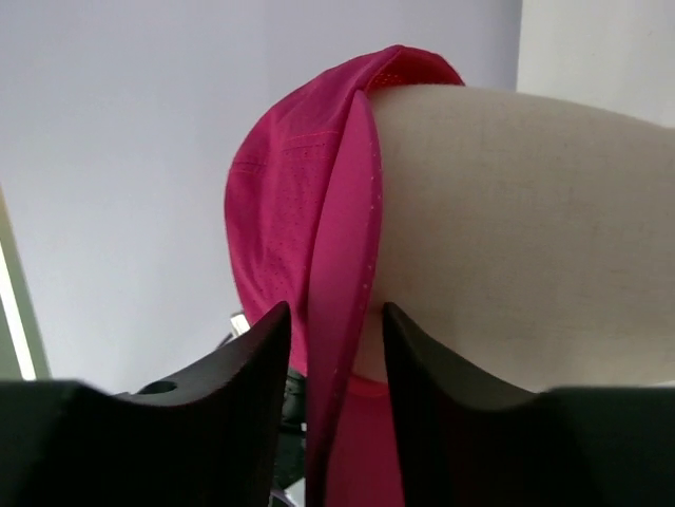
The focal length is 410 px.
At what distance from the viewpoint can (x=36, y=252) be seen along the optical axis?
2.476ft

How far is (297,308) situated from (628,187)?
11.8 centimetres

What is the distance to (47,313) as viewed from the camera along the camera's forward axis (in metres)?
0.787

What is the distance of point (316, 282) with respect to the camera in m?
0.130

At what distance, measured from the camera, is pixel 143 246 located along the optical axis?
0.779m

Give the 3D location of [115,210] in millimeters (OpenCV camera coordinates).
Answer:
(-418, -84, 755)

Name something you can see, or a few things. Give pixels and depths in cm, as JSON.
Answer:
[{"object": "brim", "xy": [343, 275], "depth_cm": 11.8}]

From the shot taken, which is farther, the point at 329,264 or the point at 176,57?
the point at 176,57

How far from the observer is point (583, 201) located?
0.136 meters

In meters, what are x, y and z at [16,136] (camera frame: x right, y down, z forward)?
(-0.560, -0.205, 0.701)

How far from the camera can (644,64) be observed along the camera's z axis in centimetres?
48.6

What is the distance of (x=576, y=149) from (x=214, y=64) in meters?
0.716

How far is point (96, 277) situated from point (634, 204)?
86.2cm

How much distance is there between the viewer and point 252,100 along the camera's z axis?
739mm

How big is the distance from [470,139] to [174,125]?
71.1 centimetres

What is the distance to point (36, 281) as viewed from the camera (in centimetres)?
76.8

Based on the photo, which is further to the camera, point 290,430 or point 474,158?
point 290,430

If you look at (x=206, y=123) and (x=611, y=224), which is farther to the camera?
(x=206, y=123)
